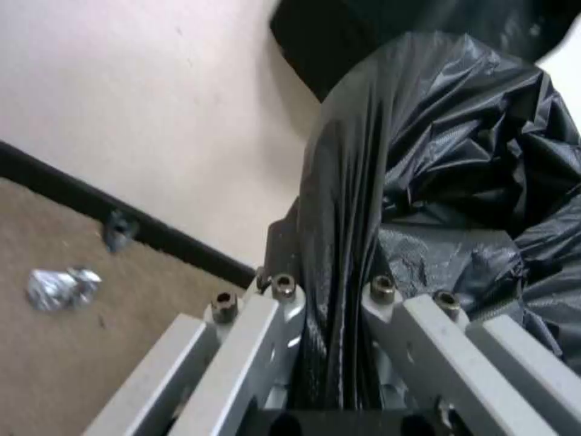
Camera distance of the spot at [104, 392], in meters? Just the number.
0.450

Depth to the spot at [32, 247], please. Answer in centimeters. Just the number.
46.2

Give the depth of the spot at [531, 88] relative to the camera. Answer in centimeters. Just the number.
15.7

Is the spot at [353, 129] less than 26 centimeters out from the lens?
yes

